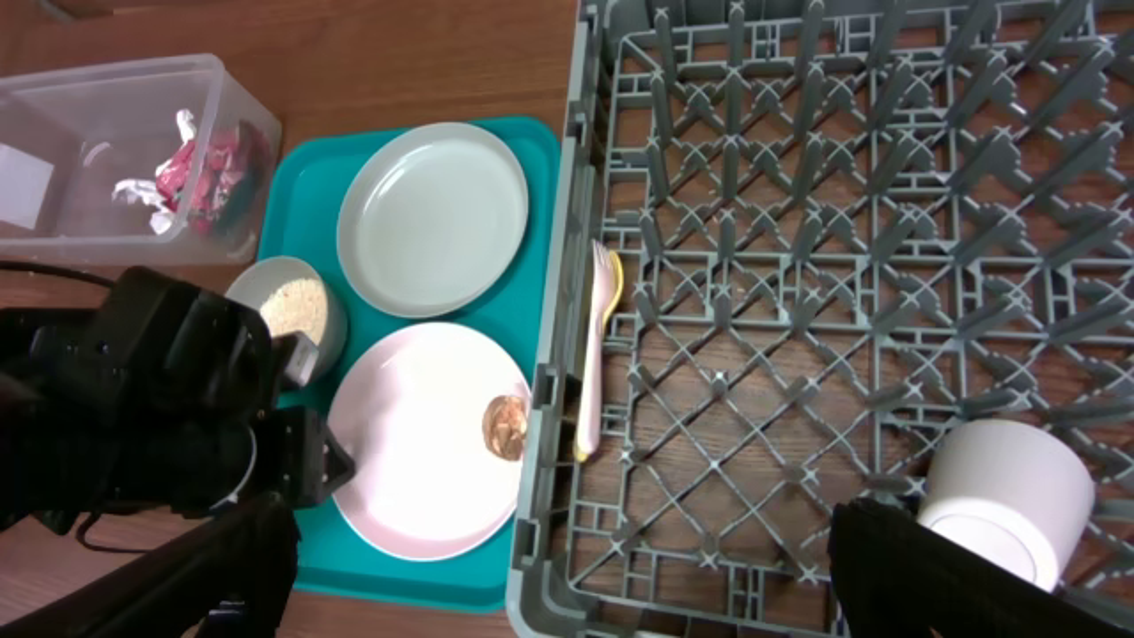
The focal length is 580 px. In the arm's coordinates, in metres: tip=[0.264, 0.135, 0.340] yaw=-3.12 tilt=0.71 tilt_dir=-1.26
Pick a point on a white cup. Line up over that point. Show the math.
White cup: pixel (1010, 502)
Spot straight below the gripper: (675, 475)
Gap right in the image: about 0.162 m
Gap up in the image: about -0.007 m
Image right, in the arm's axes = (cos(yaw), sin(yaw)) = (cos(-3.12), sin(-3.12)) = (-1.000, -0.022)
Image up, in the arm's axes = (-sin(yaw), cos(yaw)) = (0.022, -1.000)
Move = gap right * image right + gap up * image up = 0.162 * (-1.000, -0.022) + (-0.007) * (0.022, -1.000) = (-0.162, 0.003) m
Target = tip + move = (0.264, 0.135) + (-0.162, 0.003) = (0.102, 0.138) m
Distance to move = sqrt((-0.162)^2 + 0.003^2) = 0.162 m
Lined up before the move (within 0.02 m)? 0.162 >= 0.02, so no
